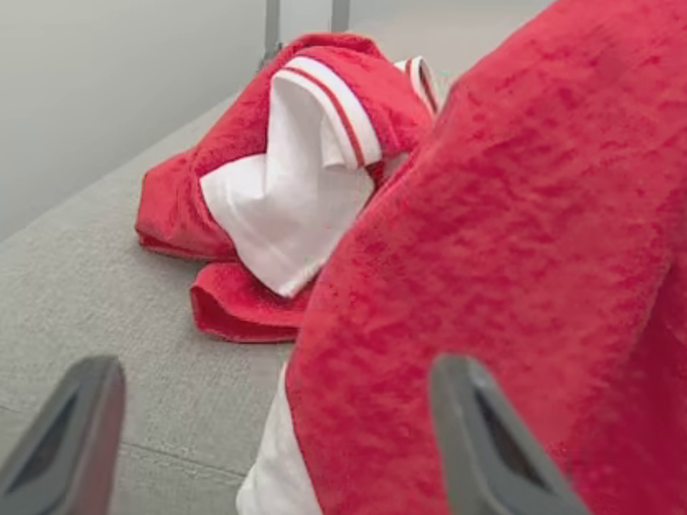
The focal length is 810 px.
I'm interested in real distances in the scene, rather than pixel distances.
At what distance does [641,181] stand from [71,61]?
0.867 m

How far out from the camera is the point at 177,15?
3.810ft

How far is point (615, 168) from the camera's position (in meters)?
0.195

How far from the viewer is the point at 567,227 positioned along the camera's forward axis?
0.657 feet

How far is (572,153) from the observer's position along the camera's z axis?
0.662 feet

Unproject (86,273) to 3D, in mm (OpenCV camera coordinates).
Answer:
(-140, 9, 431)

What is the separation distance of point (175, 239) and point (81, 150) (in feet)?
2.088

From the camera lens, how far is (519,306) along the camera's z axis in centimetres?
20.5

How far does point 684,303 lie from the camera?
193mm

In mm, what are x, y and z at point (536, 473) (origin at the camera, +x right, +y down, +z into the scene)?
(19, 22, 81)

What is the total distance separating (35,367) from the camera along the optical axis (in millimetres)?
374

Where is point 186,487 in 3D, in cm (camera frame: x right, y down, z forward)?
(-6.6, 9.6, 32.8)

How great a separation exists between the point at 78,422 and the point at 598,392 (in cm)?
13.6

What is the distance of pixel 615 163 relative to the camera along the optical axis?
195 millimetres

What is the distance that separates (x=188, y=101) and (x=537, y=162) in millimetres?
1100

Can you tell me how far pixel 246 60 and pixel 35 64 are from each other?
60.0cm

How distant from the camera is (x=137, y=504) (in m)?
0.332

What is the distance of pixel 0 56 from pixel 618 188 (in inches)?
30.38
